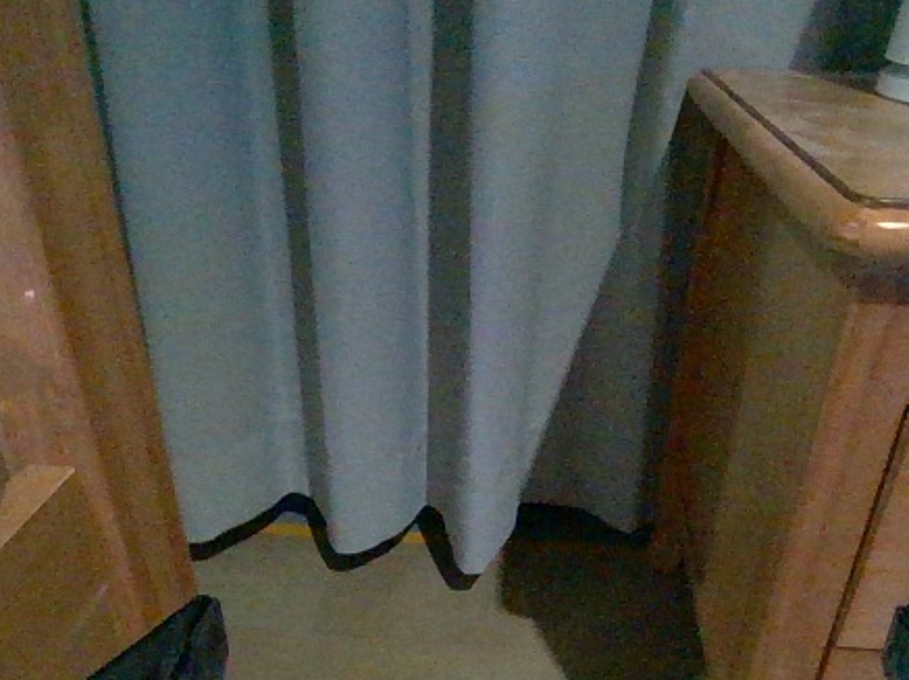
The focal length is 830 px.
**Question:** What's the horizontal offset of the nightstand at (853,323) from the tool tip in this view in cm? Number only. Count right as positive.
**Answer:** +15.3

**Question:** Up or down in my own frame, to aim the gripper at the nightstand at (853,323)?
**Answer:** down

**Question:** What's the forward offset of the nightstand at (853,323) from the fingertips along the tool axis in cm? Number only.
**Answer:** 25.9

